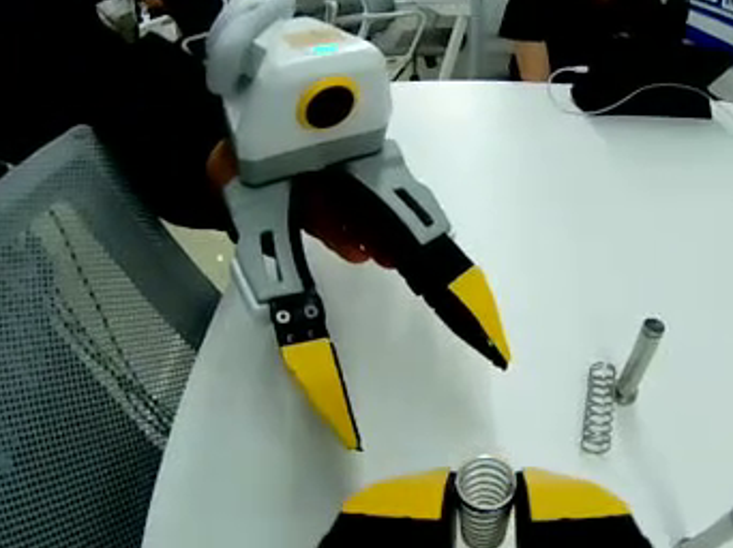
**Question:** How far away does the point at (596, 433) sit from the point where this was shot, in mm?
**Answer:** 199 millimetres

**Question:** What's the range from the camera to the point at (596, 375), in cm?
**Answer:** 22 centimetres

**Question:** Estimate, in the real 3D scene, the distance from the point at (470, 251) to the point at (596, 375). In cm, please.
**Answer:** 14 centimetres

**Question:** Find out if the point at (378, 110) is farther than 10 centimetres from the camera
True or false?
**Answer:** True

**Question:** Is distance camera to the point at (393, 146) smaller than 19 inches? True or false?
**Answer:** True

